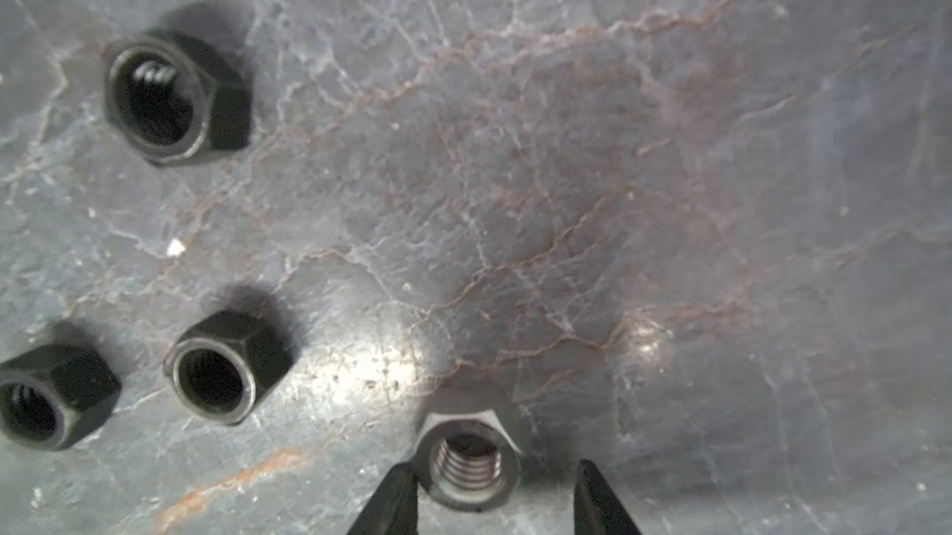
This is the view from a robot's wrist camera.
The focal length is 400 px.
Prompt: Reading across the image the way English is read, which one comes later, the black nut at (200, 109) or the silver nut at (471, 431)?
Response: the silver nut

Prompt: Is the gripper's horizontal pixel coordinate smaller or larger than the black nut at (200, 109)'s, when x is measured from the left edge of the camera image?
Response: larger

Prompt: Would a line sliding down from the top of the photo reach the black nut at (200, 109) before the silver nut at (471, 431)?
Response: yes

